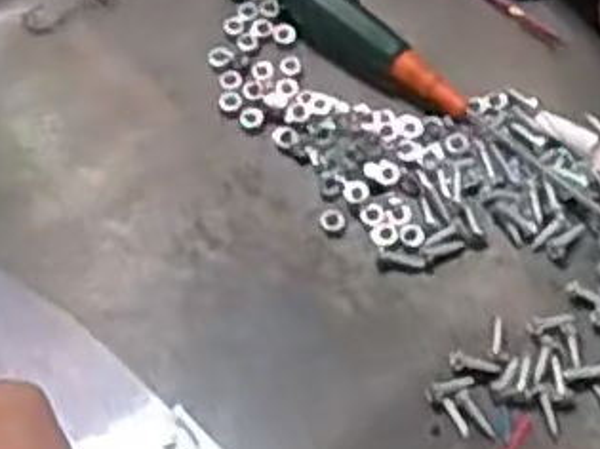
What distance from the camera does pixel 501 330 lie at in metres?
0.34

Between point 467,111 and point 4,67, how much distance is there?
0.477 ft

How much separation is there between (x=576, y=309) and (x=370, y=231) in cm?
6.2

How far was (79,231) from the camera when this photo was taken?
0.35m

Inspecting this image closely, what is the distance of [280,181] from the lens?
362 millimetres

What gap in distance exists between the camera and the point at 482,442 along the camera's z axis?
0.33 m

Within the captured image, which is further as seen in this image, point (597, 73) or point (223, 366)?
point (597, 73)

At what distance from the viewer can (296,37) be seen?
1.264 feet

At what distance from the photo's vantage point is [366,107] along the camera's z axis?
0.37 metres

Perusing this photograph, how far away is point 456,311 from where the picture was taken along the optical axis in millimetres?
344

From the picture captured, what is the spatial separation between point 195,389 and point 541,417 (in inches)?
3.68

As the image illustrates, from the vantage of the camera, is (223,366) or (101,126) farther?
(101,126)

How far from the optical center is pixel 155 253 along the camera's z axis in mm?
353

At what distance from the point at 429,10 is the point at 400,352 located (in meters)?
0.12

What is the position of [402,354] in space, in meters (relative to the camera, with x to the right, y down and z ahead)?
(0.029, 0.036, 0.340)

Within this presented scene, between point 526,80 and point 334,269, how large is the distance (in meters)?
0.09

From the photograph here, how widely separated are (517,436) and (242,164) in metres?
0.11

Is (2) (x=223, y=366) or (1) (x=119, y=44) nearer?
(2) (x=223, y=366)

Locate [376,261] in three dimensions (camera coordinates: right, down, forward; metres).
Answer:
(0.022, 0.011, 0.352)

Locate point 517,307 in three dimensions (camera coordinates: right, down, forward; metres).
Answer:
(0.061, 0.023, 0.343)

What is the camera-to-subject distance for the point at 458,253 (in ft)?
1.15
